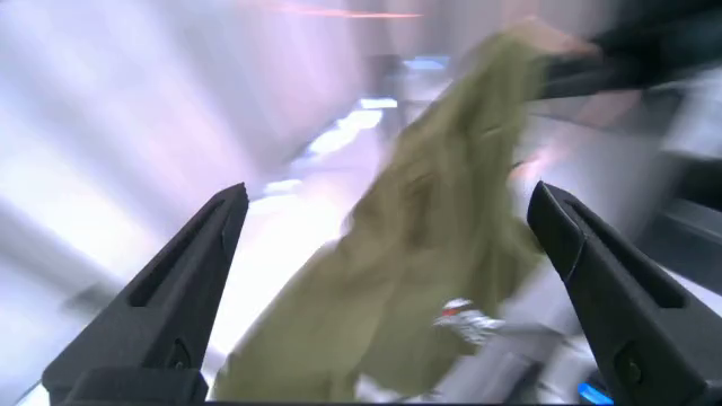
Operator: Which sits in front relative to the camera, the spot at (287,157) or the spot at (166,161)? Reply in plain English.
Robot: The spot at (166,161) is closest.
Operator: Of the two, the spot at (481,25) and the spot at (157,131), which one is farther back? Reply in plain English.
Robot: The spot at (481,25), it's more distant.
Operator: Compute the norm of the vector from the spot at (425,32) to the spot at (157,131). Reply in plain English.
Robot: It comes to 4.6 ft.
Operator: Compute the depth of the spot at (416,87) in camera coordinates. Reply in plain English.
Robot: That's 6.6 ft.
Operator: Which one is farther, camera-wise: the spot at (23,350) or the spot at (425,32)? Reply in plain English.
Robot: That's the spot at (425,32).
